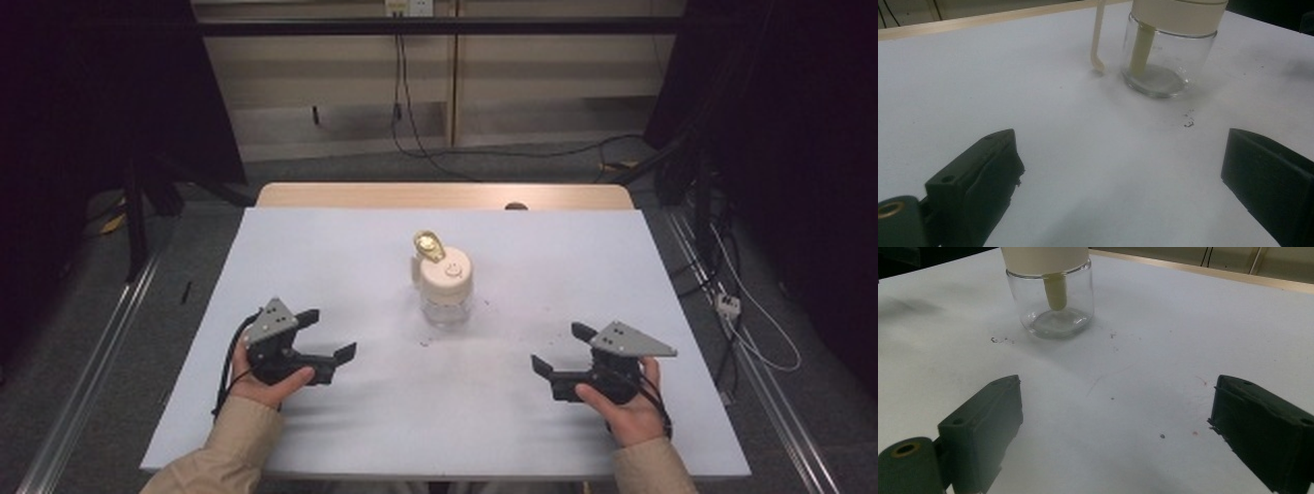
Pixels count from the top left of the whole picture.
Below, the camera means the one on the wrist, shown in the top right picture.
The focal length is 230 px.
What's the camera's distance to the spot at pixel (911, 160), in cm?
Approx. 16.0 cm
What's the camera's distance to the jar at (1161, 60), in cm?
Approx. 21.3 cm
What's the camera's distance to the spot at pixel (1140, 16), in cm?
Approx. 20.2 cm
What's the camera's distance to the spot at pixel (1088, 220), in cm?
Approx. 14.2 cm
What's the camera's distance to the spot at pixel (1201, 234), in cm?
Approx. 14.3 cm
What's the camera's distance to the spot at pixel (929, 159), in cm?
Approx. 16.2 cm
